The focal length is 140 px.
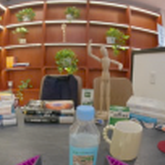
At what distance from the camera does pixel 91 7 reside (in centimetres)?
247.9

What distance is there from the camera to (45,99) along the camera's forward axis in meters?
1.20

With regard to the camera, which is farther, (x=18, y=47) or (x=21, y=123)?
(x=18, y=47)

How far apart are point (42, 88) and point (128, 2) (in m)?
2.40

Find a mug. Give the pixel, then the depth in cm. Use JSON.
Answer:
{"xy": [126, 139], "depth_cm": 31.8}

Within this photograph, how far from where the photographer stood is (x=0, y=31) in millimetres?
2406

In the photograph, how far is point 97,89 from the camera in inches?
48.07

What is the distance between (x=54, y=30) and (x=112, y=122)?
2394mm

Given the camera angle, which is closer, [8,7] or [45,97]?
[45,97]

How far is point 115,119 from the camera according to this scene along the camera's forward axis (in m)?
0.53

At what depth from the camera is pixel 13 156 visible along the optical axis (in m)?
0.30

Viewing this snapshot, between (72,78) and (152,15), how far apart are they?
2.49 m

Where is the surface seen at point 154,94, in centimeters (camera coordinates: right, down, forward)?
(59.6, 8.2, 105.6)

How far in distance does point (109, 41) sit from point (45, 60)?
1.21m

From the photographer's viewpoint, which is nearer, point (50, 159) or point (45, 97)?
point (50, 159)

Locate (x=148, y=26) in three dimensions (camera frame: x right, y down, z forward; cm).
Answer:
(136.7, -119.8, 254.8)

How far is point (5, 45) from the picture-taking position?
7.883 feet

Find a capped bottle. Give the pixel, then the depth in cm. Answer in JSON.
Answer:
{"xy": [83, 146], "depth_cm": 21.3}

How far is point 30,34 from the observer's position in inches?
99.22
